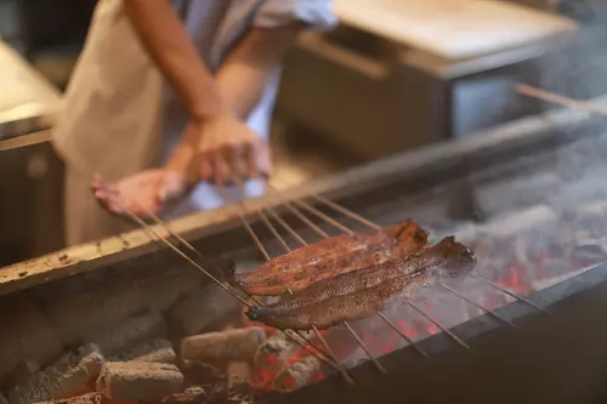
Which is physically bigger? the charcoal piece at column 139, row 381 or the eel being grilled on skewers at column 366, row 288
The eel being grilled on skewers is the larger one.
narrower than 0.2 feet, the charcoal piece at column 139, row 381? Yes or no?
Yes
